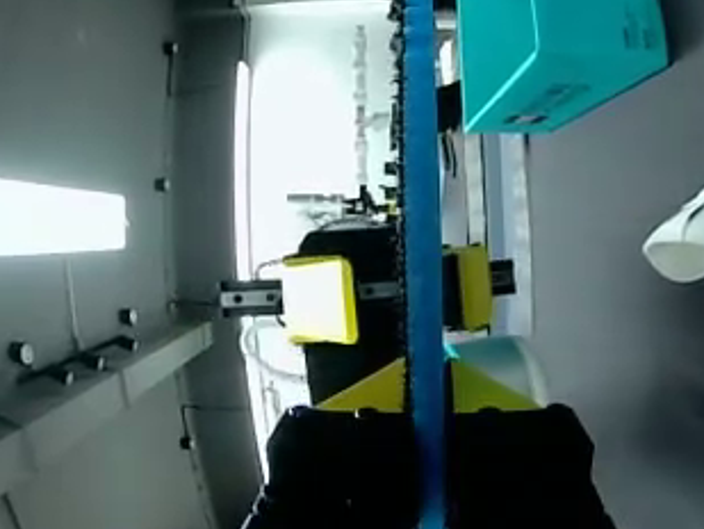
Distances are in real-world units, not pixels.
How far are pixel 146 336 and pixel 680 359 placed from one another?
179.53 inches

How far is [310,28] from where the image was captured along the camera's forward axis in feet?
14.532

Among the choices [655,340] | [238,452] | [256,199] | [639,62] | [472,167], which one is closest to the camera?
[639,62]

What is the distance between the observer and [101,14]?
10.646 feet

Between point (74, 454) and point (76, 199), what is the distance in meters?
2.126

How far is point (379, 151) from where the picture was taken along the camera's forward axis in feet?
13.932

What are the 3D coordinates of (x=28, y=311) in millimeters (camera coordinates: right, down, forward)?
(-2238, 415, 2752)

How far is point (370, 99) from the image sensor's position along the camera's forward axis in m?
4.361

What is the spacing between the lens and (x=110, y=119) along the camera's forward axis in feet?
12.014

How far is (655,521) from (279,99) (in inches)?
182.96

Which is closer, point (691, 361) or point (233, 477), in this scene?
point (691, 361)

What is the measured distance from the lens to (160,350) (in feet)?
12.935

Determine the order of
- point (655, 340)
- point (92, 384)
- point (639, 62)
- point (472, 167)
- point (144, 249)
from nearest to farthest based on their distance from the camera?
point (639, 62) → point (655, 340) → point (472, 167) → point (92, 384) → point (144, 249)

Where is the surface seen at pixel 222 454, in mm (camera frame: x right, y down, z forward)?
(-1518, 2180, 5031)

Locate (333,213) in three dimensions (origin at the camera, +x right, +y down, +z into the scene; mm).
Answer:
(-68, -188, 1768)

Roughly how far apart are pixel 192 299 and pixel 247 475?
6.747 feet

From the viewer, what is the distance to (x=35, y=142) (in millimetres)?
2756

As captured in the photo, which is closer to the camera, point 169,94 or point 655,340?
point 655,340

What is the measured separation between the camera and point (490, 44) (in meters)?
0.694

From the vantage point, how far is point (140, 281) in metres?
4.288

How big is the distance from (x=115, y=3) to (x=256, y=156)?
2047 mm

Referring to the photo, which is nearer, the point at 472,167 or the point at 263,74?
the point at 472,167

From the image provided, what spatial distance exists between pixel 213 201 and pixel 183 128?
846 mm
